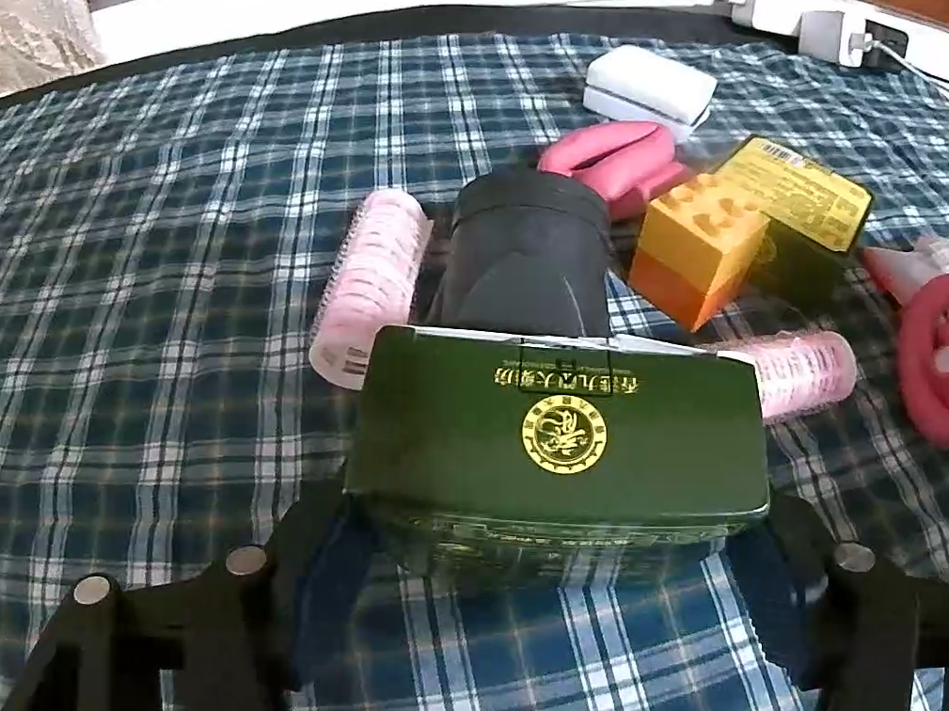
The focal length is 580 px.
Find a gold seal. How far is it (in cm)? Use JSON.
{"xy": [564, 434], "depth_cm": 8.7}
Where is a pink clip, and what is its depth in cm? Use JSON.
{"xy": [623, 162], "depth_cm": 22.0}
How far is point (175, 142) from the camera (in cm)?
24.7
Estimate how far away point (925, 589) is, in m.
0.068
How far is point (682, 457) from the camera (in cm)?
8.6
